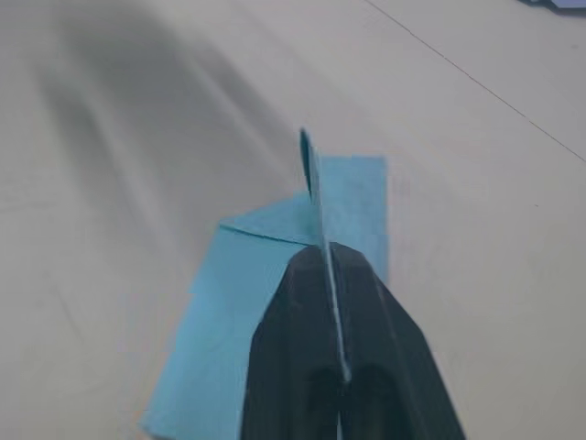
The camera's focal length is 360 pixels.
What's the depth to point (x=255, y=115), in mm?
188
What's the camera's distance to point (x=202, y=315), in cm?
11.0
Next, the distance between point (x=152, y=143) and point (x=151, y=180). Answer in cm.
2.3
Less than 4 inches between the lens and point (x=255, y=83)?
No.
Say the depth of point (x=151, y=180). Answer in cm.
15.0
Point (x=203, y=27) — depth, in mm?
237
